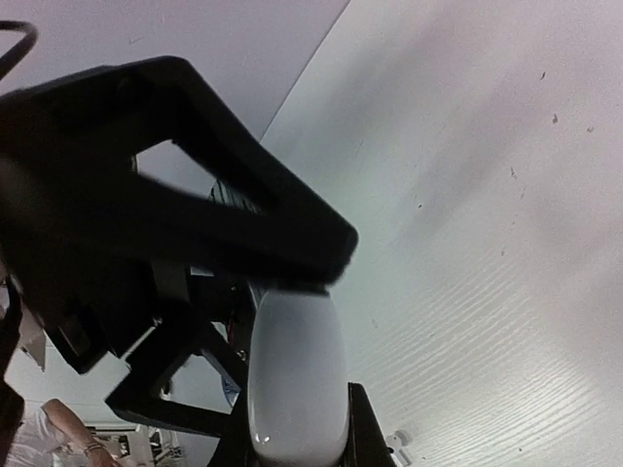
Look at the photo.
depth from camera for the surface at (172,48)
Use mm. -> 350
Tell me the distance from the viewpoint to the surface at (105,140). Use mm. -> 70
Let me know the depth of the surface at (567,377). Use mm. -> 142
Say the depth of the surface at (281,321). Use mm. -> 74
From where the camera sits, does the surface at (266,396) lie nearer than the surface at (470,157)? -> Yes.
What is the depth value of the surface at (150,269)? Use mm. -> 129
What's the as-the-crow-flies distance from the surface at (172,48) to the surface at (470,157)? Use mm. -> 358
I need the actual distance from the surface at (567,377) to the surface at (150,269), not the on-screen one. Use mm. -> 230
